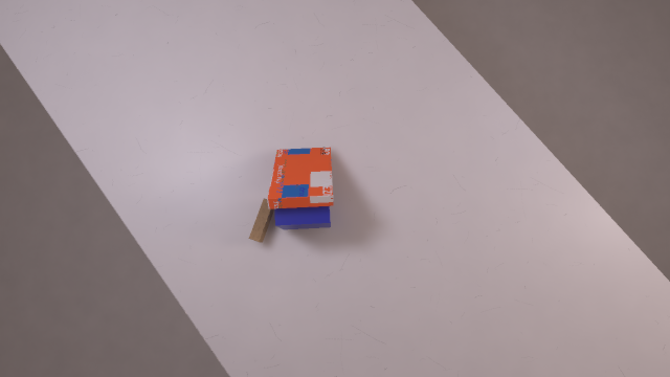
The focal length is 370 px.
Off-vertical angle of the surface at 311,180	44°
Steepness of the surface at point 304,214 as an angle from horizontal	0°
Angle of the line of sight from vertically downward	10°
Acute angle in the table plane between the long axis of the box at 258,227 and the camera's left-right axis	71°
